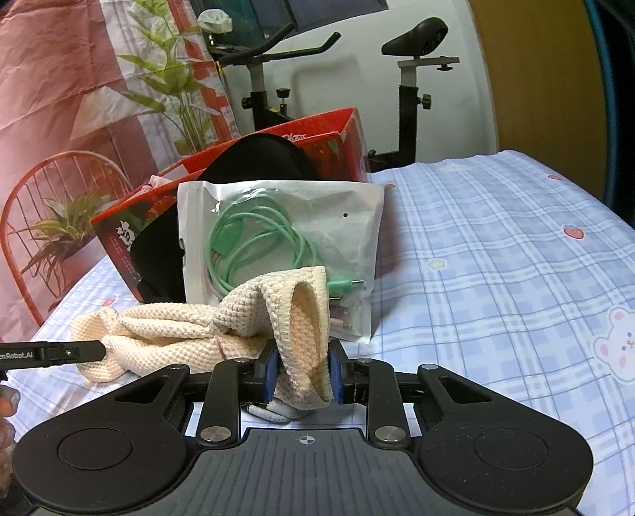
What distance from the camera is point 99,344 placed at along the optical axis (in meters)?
0.214

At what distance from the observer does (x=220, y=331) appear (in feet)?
0.506

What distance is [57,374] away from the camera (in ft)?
0.883

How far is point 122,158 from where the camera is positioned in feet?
2.157

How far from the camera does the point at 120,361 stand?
0.188m

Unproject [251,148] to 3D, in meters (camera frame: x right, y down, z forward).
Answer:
(-0.036, -0.090, 0.191)

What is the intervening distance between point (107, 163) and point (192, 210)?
0.652 meters

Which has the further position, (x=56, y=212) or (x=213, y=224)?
(x=56, y=212)

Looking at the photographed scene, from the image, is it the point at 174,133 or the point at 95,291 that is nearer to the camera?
the point at 95,291

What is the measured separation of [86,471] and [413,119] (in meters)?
1.036

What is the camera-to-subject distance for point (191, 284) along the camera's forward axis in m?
0.223

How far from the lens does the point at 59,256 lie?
0.535 metres

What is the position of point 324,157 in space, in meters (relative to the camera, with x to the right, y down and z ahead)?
(0.014, -0.083, 0.193)

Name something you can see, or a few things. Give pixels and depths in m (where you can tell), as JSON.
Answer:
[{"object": "exercise bike", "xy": [413, 72], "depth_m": 0.719}, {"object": "red chair", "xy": [22, 285]}]

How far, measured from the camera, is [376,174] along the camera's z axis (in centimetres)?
48.1

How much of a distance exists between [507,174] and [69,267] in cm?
91.6

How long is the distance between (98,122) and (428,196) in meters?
0.804

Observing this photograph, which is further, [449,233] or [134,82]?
[134,82]
